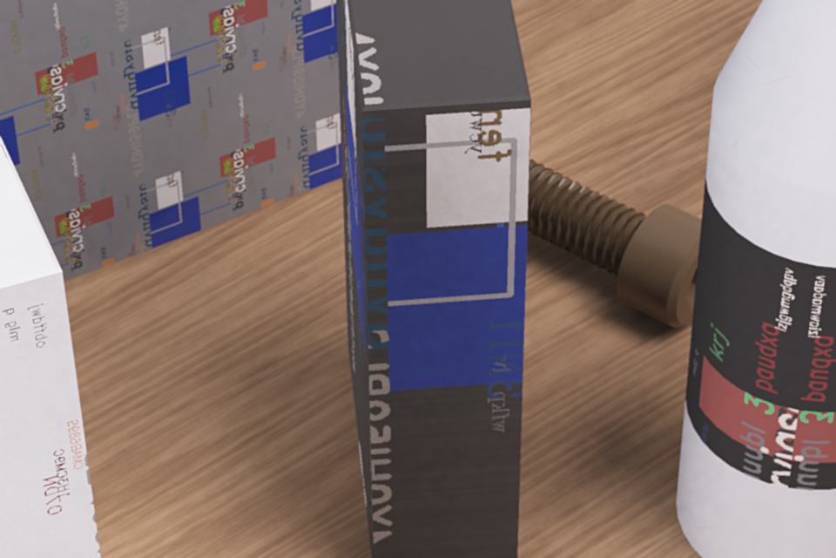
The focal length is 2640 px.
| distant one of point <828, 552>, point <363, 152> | point <828, 552> |
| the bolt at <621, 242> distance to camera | 74.5cm |
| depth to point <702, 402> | 65.6cm |
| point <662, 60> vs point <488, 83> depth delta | 26.1cm |
